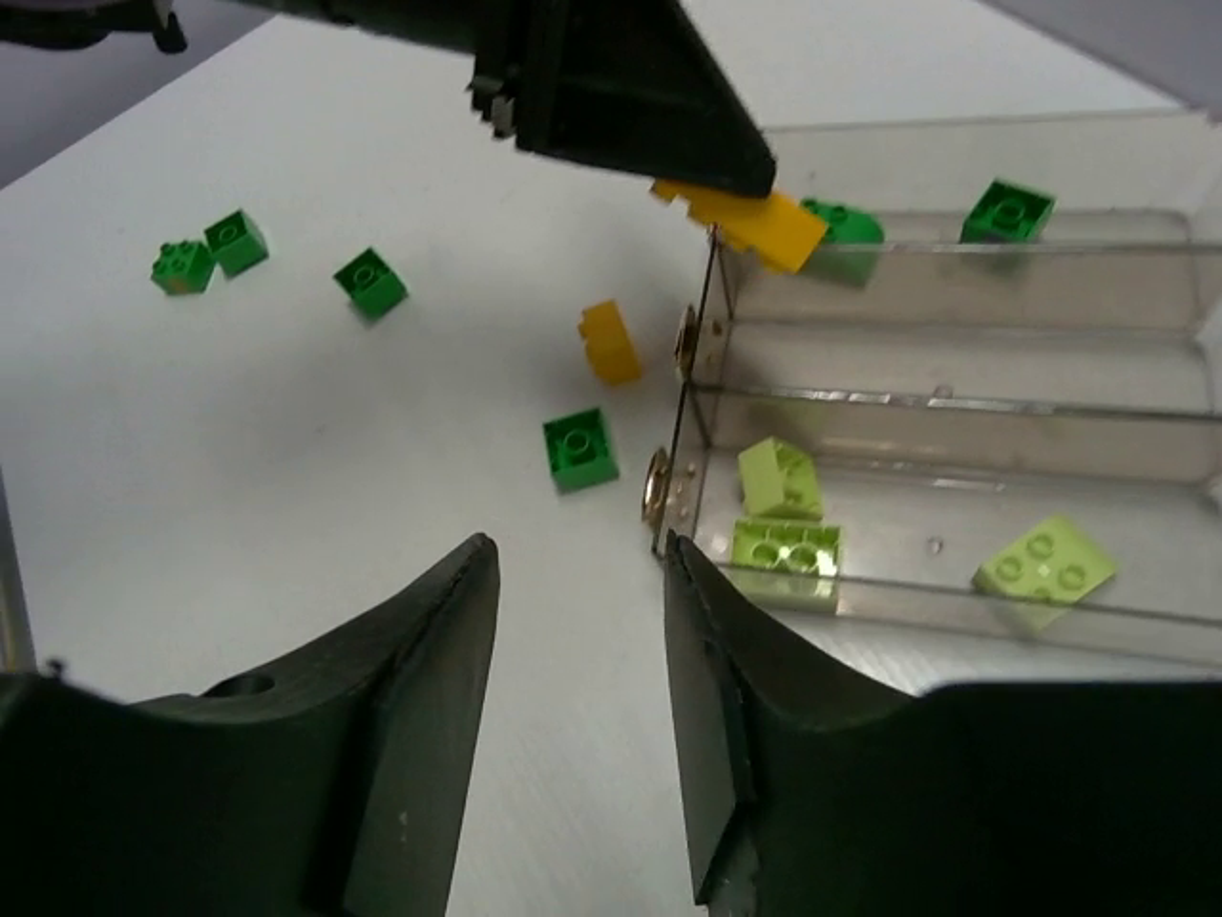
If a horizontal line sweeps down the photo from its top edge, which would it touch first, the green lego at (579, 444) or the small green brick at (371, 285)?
the small green brick
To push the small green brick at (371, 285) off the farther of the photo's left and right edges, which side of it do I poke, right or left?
left
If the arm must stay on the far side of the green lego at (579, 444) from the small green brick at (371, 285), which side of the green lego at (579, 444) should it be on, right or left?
right
